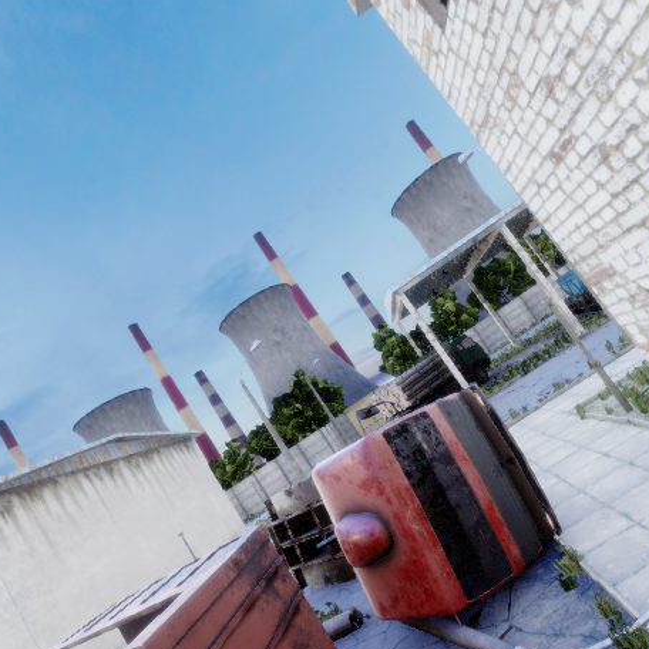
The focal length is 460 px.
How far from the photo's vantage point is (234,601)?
14.8 ft

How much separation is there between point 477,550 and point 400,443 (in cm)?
205

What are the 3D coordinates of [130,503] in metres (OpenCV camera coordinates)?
(-8.94, 8.29, 20.21)

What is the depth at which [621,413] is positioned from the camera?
1111 centimetres

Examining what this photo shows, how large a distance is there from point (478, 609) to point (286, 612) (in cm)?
357

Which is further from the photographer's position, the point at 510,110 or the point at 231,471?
the point at 231,471

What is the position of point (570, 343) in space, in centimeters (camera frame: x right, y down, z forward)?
(1332, 118, 2486)

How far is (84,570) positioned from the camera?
1575 cm

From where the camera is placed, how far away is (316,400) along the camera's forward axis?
5083 centimetres

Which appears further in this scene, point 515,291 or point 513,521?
point 515,291

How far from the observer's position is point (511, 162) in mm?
9229

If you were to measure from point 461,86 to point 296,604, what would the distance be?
940 centimetres

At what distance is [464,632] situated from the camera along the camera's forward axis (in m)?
6.06

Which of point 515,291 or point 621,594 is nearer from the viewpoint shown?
point 621,594

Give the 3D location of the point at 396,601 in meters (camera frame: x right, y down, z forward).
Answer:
(1.13, 4.36, 6.80)

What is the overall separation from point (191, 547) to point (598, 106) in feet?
77.3

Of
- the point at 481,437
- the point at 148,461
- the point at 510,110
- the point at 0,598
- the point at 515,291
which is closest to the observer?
the point at 481,437

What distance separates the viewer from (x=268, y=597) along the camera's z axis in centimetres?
505

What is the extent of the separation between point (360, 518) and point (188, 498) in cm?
2062

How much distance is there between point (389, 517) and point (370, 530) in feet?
1.13

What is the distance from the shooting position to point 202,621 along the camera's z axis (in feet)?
13.2

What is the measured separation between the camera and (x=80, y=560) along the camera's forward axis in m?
15.9

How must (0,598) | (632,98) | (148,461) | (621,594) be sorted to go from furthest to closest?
1. (148,461)
2. (0,598)
3. (632,98)
4. (621,594)
